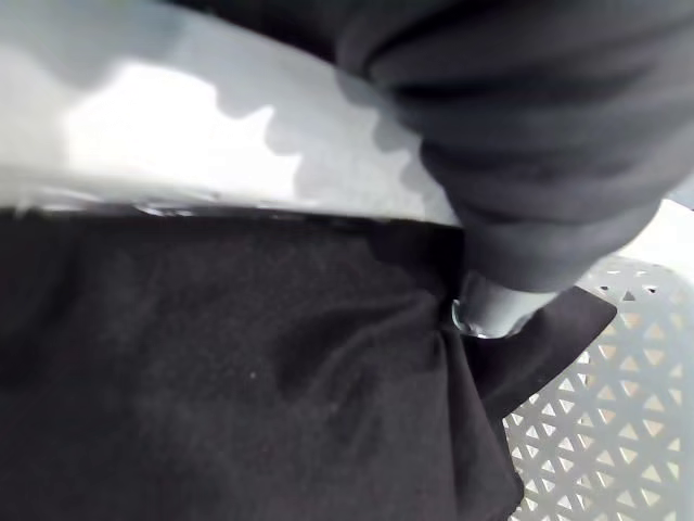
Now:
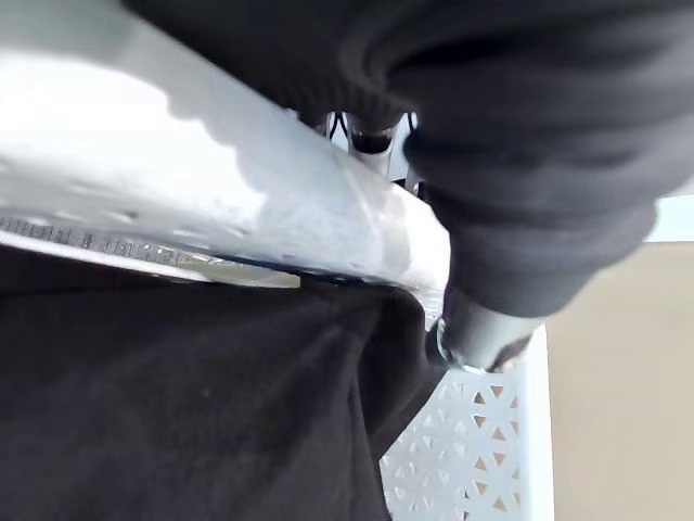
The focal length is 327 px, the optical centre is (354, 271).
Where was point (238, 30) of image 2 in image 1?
on the gripper
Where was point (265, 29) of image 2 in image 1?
on the gripper
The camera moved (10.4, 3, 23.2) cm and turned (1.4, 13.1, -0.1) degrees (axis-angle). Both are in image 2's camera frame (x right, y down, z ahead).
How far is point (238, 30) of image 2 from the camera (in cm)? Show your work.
In image 1: it moves with the camera, so can't triangulate
Estimated depth ≈ 5.1 cm
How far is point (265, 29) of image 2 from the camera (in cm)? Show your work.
In image 1: it moves with the camera, so can't triangulate
Estimated depth ≈ 4.9 cm
